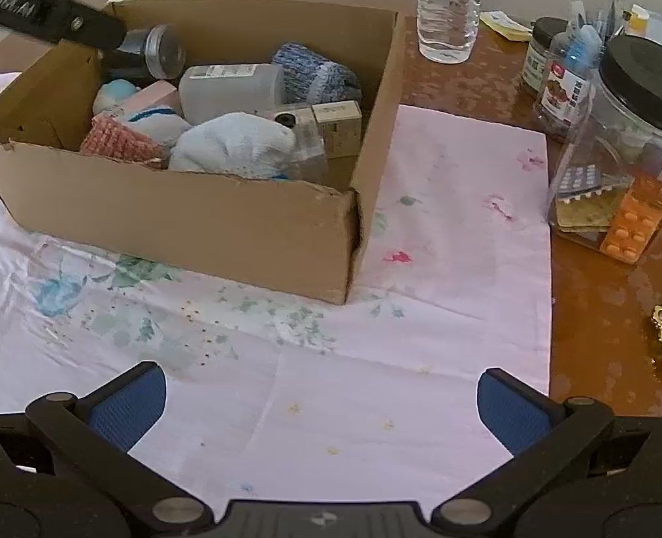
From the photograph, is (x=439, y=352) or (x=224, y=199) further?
(x=439, y=352)

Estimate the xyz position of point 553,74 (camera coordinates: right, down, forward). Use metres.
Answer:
(0.206, -0.178, 0.389)

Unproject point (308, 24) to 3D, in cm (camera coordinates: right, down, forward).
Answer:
(-1.9, -20.7, 37.6)

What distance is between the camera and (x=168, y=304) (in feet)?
1.029

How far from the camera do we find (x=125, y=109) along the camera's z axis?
383 mm

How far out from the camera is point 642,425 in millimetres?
79

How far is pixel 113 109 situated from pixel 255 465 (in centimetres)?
32.0

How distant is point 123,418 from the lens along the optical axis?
0.341 ft

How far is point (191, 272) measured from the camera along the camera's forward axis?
0.329 meters

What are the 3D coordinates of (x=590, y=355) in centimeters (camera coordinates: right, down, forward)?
(17.5, 5.9, 29.2)

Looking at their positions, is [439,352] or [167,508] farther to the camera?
[439,352]

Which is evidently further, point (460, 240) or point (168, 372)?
point (460, 240)

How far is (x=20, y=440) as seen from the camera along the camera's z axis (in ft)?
0.249

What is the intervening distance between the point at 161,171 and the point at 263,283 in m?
0.104

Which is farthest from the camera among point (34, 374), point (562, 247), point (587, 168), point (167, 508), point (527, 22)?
point (527, 22)

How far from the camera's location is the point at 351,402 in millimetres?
276

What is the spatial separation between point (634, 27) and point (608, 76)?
0.313 m

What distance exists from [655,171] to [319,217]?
232 mm

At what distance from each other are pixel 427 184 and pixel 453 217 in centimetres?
4.0

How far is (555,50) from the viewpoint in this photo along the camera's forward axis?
0.378 meters

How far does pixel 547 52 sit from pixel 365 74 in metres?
0.195

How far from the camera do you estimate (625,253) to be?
33.3cm

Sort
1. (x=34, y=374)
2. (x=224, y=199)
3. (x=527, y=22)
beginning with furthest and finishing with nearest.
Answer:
(x=527, y=22), (x=34, y=374), (x=224, y=199)
